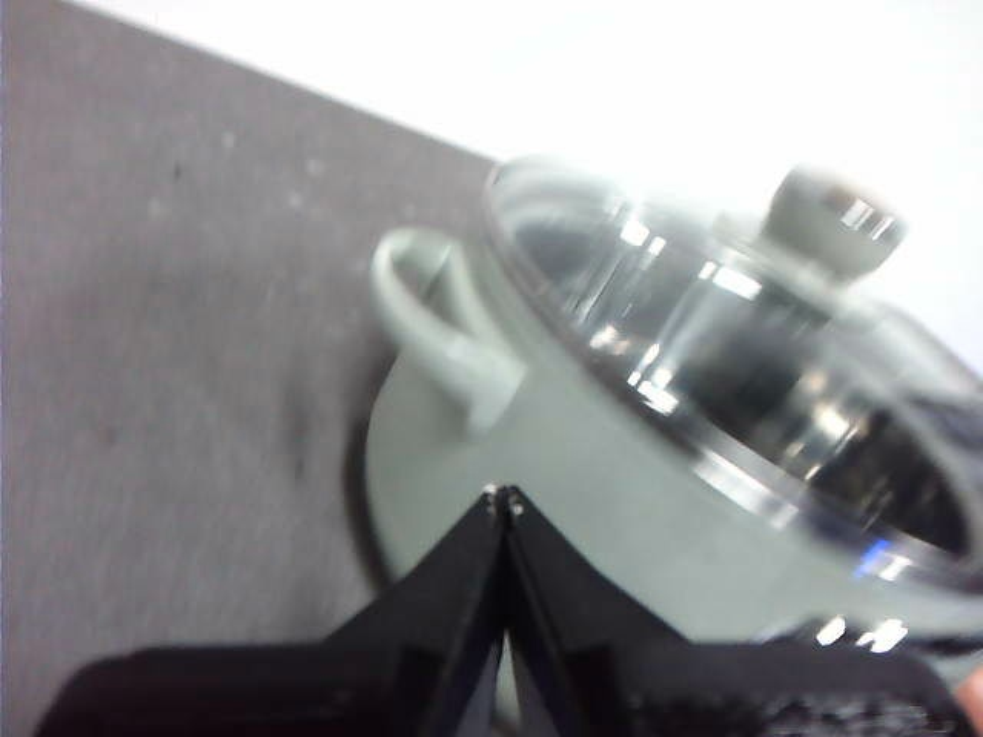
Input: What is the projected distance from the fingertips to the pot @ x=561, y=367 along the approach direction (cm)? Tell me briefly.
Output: 6.6 centimeters or so.
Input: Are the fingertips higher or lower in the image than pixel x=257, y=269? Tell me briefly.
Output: In the image, the fingertips appear lower than pixel x=257, y=269.
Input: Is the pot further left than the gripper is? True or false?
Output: false
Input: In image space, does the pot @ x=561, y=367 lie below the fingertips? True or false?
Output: False.
